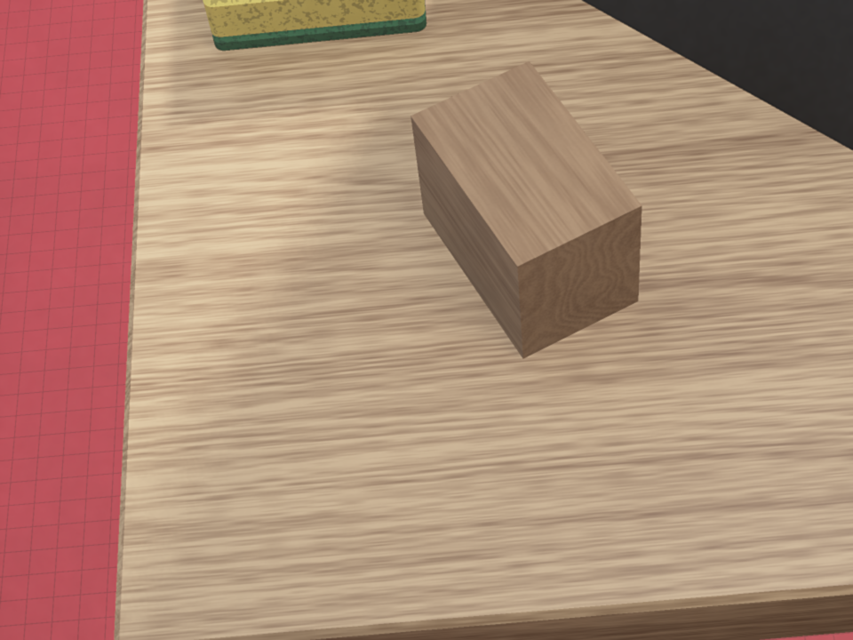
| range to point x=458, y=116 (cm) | 51.6 |
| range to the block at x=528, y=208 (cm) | 49.6 |
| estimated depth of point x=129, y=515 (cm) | 50.6 |
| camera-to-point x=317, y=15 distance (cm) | 59.0 |
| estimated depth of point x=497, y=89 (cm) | 52.1 |
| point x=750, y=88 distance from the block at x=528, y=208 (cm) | 11.6 |
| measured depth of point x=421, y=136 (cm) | 51.7 |
